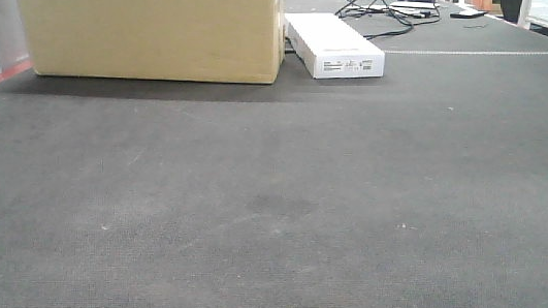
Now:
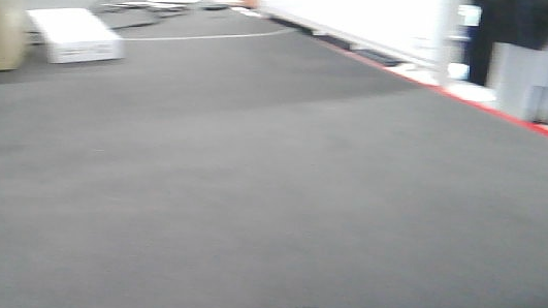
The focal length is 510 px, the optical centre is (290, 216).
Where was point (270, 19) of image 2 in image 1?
[542, 31]
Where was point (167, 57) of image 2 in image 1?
[438, 77]
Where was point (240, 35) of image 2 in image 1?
[517, 52]
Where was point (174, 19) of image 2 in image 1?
[425, 27]
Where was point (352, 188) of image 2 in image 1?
out of view
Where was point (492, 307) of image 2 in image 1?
out of view
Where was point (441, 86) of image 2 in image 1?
out of view
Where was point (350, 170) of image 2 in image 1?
out of view
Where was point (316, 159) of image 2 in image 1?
out of view
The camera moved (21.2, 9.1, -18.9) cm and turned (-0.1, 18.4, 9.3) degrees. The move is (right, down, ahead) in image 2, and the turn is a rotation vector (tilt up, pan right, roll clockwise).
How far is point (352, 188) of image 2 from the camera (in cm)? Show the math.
Match in image 1: out of view, so can't triangulate
Depth by eye ≈ 59.6 cm
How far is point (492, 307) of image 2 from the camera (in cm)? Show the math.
Match in image 1: out of view, so can't triangulate
Depth by eye ≈ 41.7 cm
